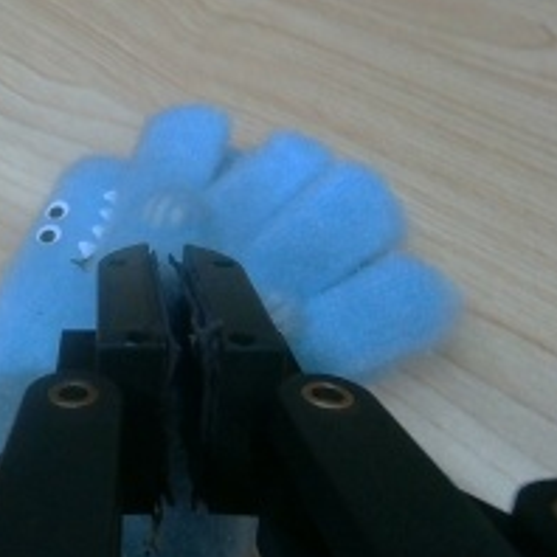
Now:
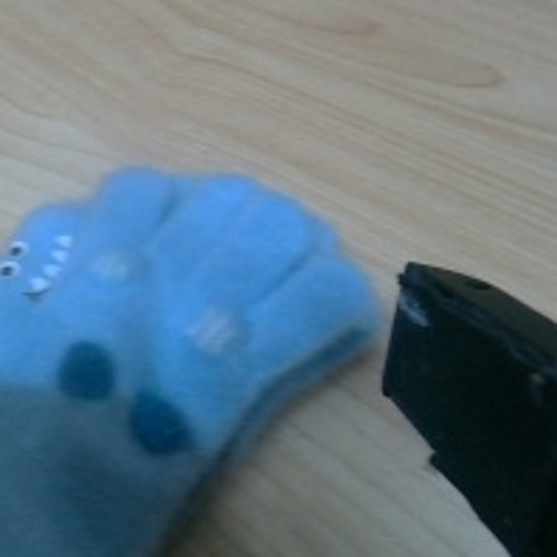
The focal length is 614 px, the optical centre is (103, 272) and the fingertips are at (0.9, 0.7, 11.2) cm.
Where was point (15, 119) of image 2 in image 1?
[36, 86]
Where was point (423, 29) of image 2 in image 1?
out of view
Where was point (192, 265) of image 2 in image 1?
[258, 232]
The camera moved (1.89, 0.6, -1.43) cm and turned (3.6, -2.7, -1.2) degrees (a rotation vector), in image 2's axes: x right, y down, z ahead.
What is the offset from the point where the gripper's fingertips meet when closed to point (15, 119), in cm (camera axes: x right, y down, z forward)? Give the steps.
In image 1: (36, 86)
Lens distortion: small
Corrected for the turn = (36, 86) rotated by (-3.6, 2.7, 1.2) degrees = (69, 127)
Shift in x = 69 - 15 = 54 px
Pixels from centre = 69 - 103 = -34 px
Depth = (focal length * move right - pixels from centre * move ahead) / shift = (614 * 1.89 - (-34) * (-1.43)) / 54 = (1160.46 - 48.62) / 54 = 1111.84 / 54 = 20.6 cm
Right of the camera = (x - centre x) * depth / focal length = (15 - 103) * 20.6 / 614 = -3.0 cm
Down from the camera = (y - centre y) * depth / focal length = (119 - 272) * 20.6 / 614 = -5.1 cm
Offset = (right, down, depth) - fingertips = (-3.0, -5.1, 20.6) - (0.9, 0.7, 11.2) = (-3.9, -5.8, 9.4) cm
Would the fingertips close on that exact spot? no
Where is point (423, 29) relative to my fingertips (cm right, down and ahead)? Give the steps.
In image 1: out of view, so can't triangulate
Depth ~ 20.7 cm
Right of the camera ~ 10.9 cm
Down from the camera ~ -8.3 cm
Offset = (right, down, depth) - fingertips = (10.9, -8.3, 20.7) - (0.9, 0.7, 11.2) = (10.0, -9.0, 9.5) cm
Would the fingertips close on that exact spot? no
